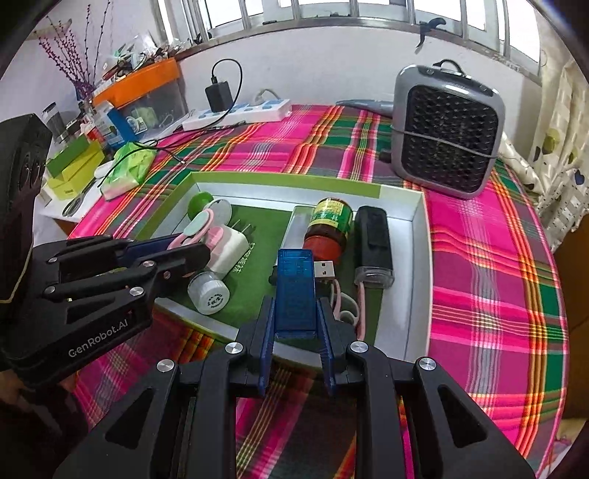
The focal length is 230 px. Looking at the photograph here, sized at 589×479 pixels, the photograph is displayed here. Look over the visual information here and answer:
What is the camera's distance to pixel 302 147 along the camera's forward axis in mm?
274

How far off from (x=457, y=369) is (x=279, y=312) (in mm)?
127

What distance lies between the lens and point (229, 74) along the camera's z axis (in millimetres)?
484

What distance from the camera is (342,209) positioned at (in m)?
0.164

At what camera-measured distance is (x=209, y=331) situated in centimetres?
12.4

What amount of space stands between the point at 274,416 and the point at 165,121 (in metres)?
0.724

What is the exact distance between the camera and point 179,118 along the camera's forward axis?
56.9 centimetres

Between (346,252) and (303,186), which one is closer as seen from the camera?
(346,252)

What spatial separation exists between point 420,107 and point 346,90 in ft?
1.344

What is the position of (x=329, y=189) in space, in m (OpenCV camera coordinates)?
(0.032, -0.050, 0.190)

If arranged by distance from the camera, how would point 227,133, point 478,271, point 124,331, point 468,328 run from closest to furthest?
point 124,331
point 468,328
point 478,271
point 227,133

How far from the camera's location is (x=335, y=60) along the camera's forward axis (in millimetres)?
402

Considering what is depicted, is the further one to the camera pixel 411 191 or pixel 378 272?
pixel 411 191

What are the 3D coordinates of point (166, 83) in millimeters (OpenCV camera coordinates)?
(-362, -470, 448)

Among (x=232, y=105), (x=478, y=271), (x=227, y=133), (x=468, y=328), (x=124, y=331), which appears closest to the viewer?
(x=124, y=331)

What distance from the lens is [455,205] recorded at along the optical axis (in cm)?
19.5

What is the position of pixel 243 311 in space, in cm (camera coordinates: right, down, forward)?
(-3.5, 4.6, 15.6)

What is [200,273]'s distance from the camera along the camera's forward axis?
151 mm

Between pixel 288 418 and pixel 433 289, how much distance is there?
135 millimetres

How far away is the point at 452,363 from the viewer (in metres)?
0.109

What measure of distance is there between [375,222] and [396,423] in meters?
0.142

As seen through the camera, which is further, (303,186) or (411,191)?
(303,186)

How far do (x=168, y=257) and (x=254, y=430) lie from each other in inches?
4.70
